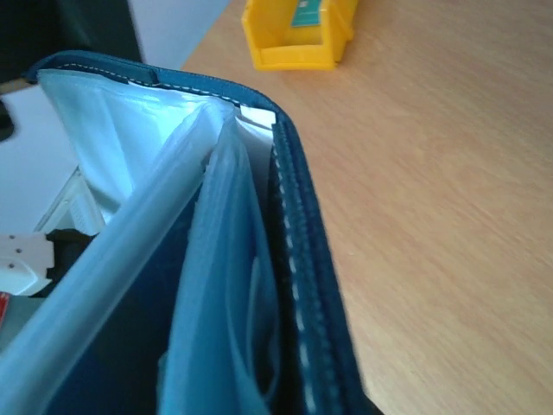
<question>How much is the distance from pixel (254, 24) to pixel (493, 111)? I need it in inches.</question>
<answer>11.6 in</answer>
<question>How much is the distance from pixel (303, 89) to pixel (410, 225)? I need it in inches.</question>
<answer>8.9 in</answer>
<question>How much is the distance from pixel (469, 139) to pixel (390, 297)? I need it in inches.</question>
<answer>6.8 in</answer>
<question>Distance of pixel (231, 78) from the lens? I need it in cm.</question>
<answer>52.5 cm</answer>
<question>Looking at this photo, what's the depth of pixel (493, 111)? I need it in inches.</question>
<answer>12.7 in</answer>
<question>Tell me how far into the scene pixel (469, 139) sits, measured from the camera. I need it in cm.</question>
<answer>32.8 cm</answer>
